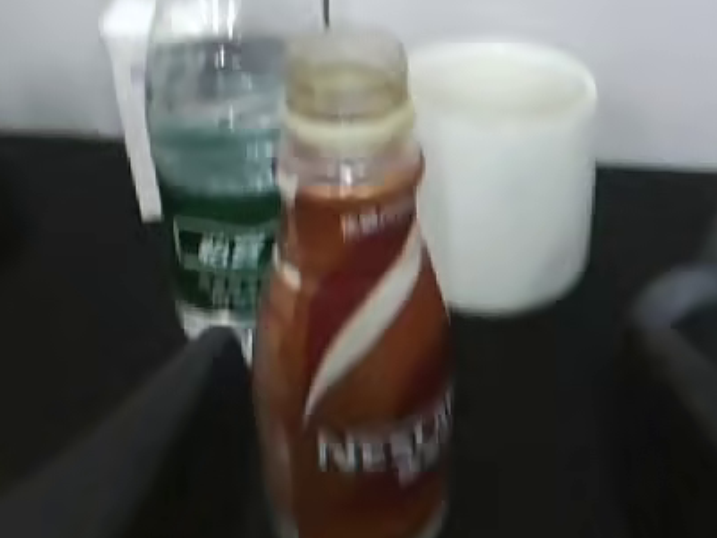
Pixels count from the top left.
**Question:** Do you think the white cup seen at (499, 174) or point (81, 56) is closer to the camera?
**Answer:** The white cup seen at (499, 174) is closer to the camera.

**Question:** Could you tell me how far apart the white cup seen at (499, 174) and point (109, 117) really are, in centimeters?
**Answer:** ~29.7 cm

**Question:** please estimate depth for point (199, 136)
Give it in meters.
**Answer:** Around 0.292 m.

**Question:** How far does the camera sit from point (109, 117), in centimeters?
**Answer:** Roughly 54.8 cm from the viewpoint.

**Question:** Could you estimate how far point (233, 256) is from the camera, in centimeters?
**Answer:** 31.5 cm.

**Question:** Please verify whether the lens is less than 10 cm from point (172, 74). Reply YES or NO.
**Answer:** NO.

